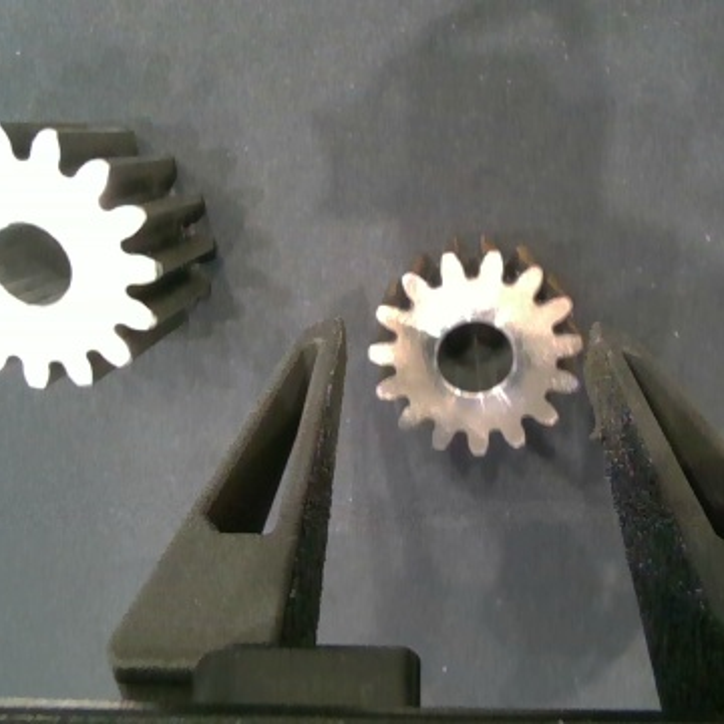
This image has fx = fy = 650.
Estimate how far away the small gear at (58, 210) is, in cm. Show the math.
Physical span ≈ 4.8 cm
Opposite edges: (50, 371), (63, 124)
Span in pixels = √((63 − 50)² + (371 − 124)²) = 247 px
Depth = focal length × physical span / span in pixels = 650 × 4.8 / 247 = 12.6 cm
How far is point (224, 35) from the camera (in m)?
0.14
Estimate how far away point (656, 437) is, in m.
0.09
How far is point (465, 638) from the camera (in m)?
0.18
